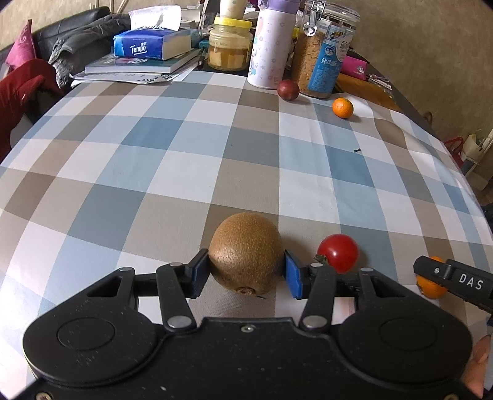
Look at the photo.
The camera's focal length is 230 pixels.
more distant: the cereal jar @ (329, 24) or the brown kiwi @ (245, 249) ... the cereal jar
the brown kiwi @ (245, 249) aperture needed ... 0.045 m
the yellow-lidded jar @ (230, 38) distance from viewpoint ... 0.352 m
